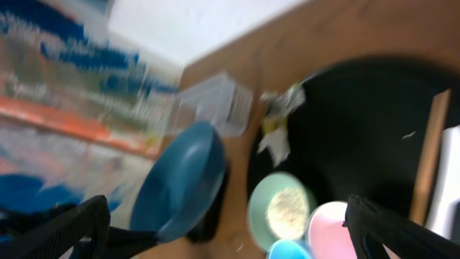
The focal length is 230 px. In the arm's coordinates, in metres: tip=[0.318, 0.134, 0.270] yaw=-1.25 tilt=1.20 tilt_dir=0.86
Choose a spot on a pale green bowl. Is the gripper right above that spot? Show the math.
Pale green bowl: at (280, 180)
Going straight down, the gripper lands at: (441, 240)
Error right in the picture ~ -0.173 m
Error up in the picture ~ 0.095 m
Picture right, in the arm's axes = (cos(yaw), sin(yaw)) = (cos(-1.25), sin(-1.25)) = (0.315, -0.949)
Picture up, in the arm's axes = (-sin(yaw), cos(yaw)) = (0.949, 0.315)
Move = error right * picture right + error up * picture up = -0.173 * (0.315, -0.949) + 0.095 * (0.949, 0.315) = (0.036, 0.194) m
Target = tip + move = (0.318, 0.134) + (0.036, 0.194) = (0.354, 0.328) m
Distance to move = sqrt(0.036**2 + 0.194**2) = 0.197 m
Lined up (within 0.02 m)? 0.197 >= 0.02, so no
